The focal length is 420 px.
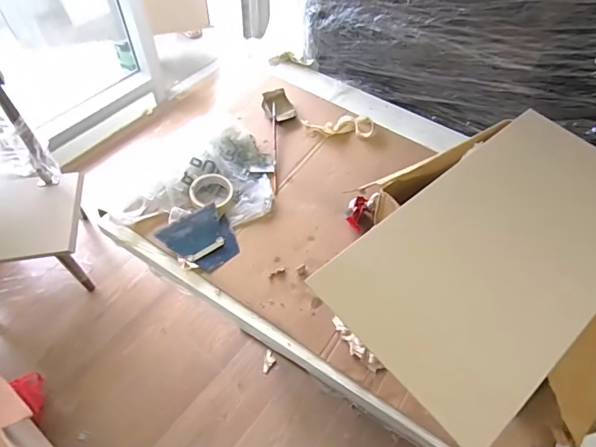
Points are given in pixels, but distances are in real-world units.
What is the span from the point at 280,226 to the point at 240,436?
31.94 inches

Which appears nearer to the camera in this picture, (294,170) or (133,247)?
(133,247)

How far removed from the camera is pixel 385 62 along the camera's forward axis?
112.9cm

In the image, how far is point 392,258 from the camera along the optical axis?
674mm

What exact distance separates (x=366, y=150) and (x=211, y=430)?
1.01 meters

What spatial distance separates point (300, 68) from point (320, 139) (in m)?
0.31

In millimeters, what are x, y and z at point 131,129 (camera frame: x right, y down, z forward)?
(-853, -483, 2159)

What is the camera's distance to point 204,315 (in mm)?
1539

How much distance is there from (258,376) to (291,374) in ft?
0.37

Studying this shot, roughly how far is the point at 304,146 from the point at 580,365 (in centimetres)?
73.1

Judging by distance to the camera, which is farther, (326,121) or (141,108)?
(141,108)

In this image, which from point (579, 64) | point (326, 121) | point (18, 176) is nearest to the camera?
point (579, 64)

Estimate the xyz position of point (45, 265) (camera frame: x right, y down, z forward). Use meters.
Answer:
(-0.909, 0.150, 1.527)

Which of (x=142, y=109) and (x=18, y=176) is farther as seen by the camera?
(x=142, y=109)

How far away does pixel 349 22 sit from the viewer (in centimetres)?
110.9

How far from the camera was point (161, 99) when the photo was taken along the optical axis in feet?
7.62

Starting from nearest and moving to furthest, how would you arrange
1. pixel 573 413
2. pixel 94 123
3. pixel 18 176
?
1. pixel 573 413
2. pixel 18 176
3. pixel 94 123

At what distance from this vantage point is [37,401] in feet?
4.57

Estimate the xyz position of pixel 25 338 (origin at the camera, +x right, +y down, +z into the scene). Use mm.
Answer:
(-1004, 426, 1565)

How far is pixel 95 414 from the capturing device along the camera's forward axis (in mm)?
1364

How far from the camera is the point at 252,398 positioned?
55.55 inches

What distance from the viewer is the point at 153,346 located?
1502 mm

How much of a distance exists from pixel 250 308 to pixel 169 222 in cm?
25.8
